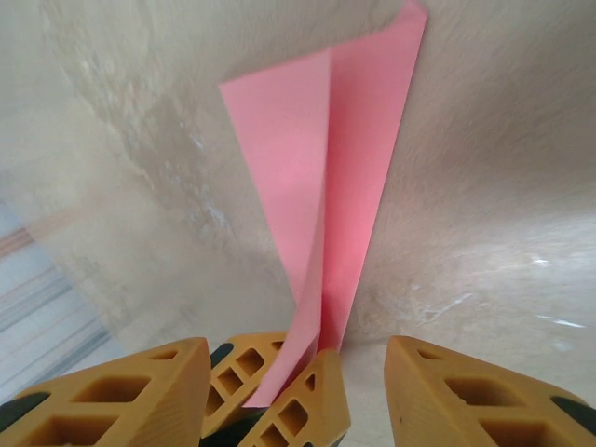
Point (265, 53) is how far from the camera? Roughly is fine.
About 13 centimeters.
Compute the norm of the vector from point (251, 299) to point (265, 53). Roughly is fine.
About 15 centimeters.
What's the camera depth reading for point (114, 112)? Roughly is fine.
About 22 centimeters.
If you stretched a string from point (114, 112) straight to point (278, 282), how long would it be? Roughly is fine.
About 14 centimeters.
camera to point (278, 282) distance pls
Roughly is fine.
About 20 centimeters.
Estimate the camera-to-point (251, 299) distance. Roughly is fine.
About 23 centimeters.
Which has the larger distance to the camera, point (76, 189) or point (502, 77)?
Point (76, 189).
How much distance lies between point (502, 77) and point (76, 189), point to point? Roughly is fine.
About 35 centimeters.
